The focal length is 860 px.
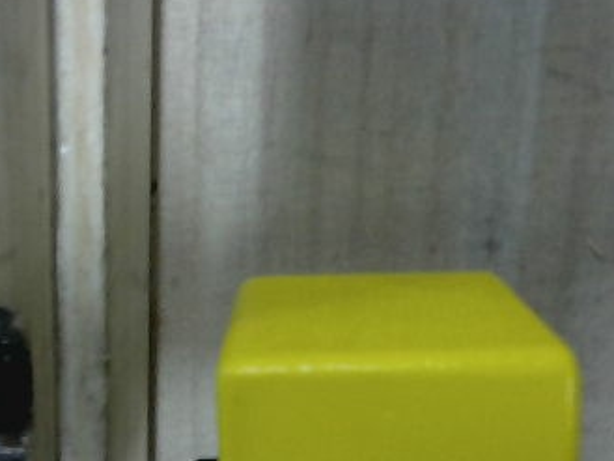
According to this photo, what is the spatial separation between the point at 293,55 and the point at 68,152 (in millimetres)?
47

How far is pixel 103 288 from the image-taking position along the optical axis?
0.166 metres

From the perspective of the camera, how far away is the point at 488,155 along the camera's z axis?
173 mm

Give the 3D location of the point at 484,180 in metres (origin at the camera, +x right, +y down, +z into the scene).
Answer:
(0.036, -0.010, 0.174)

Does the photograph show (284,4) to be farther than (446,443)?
Yes

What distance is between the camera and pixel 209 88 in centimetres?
16.8

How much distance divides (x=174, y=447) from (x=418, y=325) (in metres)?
0.075

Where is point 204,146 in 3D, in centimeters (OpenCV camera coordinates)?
(-2.0, -1.7, 17.1)

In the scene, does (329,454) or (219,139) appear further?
(219,139)

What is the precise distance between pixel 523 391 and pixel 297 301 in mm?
41

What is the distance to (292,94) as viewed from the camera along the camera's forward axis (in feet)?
0.555

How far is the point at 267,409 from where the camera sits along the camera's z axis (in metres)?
0.124

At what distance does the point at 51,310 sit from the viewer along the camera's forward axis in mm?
164

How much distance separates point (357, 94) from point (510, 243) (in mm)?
44

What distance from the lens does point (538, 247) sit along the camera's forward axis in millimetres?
177

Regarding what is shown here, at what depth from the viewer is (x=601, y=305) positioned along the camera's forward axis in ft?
0.590

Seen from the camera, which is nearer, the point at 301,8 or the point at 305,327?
the point at 305,327

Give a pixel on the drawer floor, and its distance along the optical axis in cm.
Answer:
(497,60), 16.8 cm
